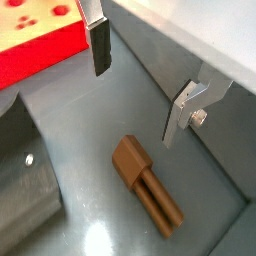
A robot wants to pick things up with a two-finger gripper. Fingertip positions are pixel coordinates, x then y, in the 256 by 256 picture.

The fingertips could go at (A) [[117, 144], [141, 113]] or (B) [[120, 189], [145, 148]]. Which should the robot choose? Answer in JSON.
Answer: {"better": "B", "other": "finger_hits_object"}

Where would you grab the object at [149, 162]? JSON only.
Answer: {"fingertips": [[118, 198], [162, 164]]}

